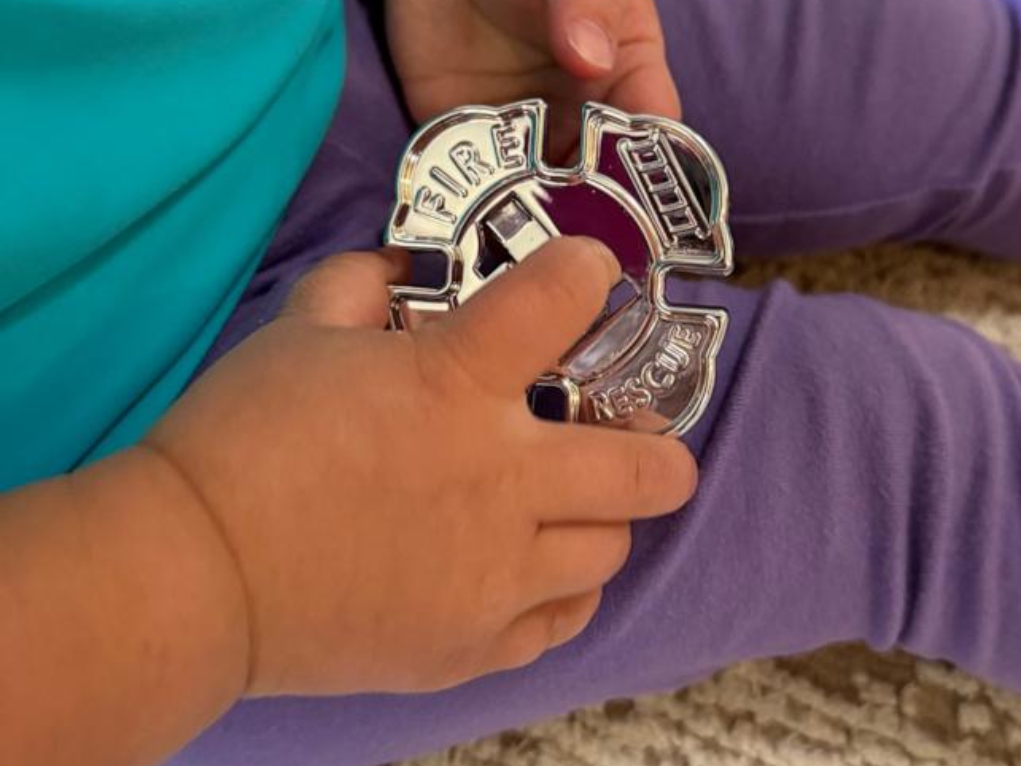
1. Would the toy badge clasp near (x=597, y=197) go between two walls 160 mm apart?
(a) Yes
(b) No
a
2. How far does the toy badge clasp near (x=597, y=197) lie from the point of view of this shot?
(a) 377 mm
(b) 1366 mm
(c) 2600 mm
(d) 717 mm
a
